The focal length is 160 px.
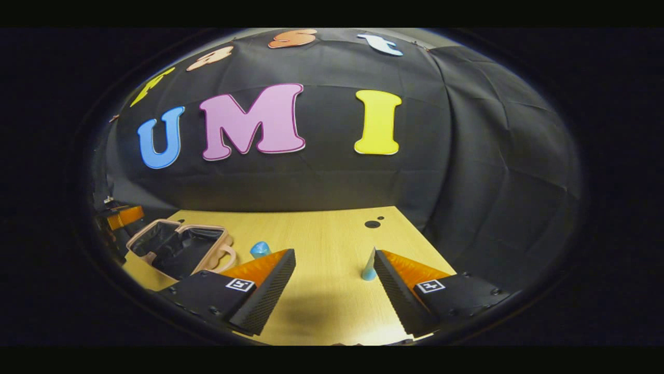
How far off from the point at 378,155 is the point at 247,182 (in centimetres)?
47.5

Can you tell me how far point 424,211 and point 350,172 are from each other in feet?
1.542

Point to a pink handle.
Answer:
(228, 257)

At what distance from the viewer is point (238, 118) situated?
354mm

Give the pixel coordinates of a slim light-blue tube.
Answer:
[369, 266]

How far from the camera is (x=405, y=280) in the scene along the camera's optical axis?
3.23 inches

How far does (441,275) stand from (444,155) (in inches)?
26.62

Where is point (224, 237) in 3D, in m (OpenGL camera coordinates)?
(-0.311, -0.123, -0.358)

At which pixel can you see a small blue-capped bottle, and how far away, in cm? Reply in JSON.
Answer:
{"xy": [259, 248], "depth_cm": 23.9}

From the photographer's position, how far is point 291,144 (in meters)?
0.445

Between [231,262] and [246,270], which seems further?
[231,262]

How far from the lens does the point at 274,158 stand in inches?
18.23

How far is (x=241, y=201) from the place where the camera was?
0.549m

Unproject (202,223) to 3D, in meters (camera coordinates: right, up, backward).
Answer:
(-0.580, -0.120, -0.497)

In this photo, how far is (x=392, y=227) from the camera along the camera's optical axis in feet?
1.654

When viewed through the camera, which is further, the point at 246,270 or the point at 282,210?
the point at 282,210

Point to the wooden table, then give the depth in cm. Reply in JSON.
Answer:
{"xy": [332, 244], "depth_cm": 43.1}

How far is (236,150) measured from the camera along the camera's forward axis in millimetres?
420

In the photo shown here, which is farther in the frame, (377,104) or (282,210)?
(282,210)

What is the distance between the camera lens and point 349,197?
0.595 metres

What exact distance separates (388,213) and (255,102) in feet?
2.147
